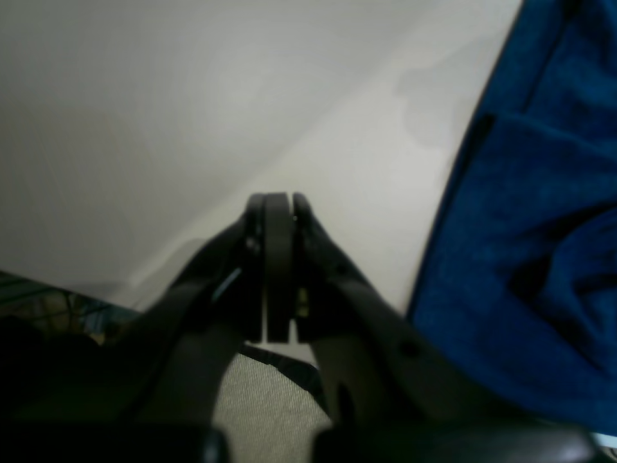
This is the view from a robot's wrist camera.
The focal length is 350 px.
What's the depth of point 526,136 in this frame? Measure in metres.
Around 0.175 m.
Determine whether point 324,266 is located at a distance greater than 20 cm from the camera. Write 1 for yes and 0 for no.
0
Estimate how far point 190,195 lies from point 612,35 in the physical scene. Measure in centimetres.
The distance is about 22.4 cm.
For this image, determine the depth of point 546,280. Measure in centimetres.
Its depth is about 17.2 cm.
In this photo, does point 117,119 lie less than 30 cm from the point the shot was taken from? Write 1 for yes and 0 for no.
1
